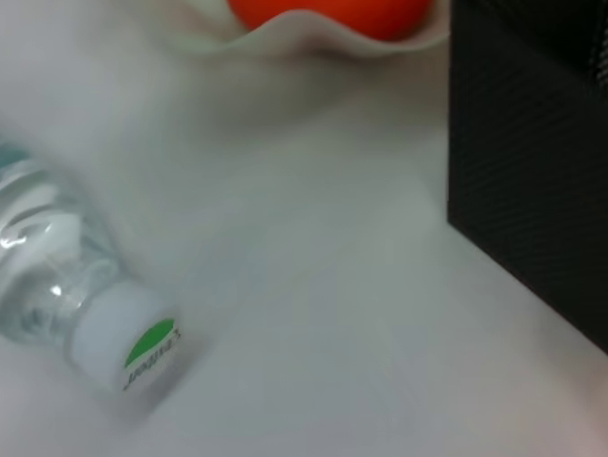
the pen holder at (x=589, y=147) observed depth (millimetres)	193
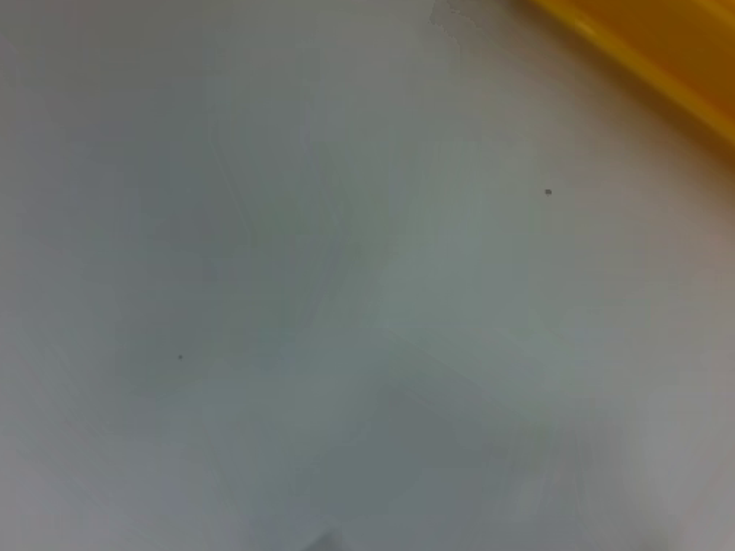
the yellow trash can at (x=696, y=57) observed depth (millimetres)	186
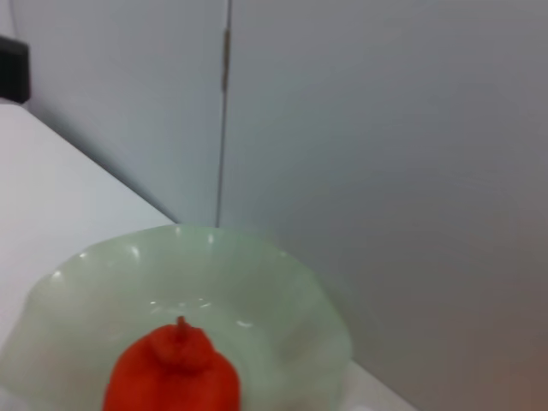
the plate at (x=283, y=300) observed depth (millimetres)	397
